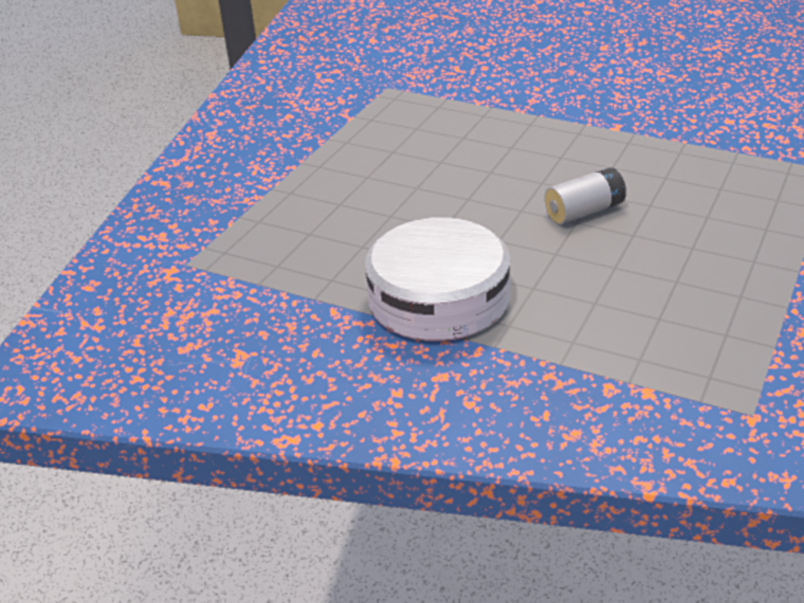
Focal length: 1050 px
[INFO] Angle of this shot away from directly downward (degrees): 53 deg
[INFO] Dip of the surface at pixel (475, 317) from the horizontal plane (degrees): 90 deg
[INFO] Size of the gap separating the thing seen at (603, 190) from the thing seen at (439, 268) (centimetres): 6.7 cm
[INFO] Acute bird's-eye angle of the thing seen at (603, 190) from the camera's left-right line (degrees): 27 deg
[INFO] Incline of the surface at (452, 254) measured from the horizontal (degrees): 0 deg
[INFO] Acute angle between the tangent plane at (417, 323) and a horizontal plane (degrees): 90 deg
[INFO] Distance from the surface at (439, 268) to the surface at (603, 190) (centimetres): 15.1 cm
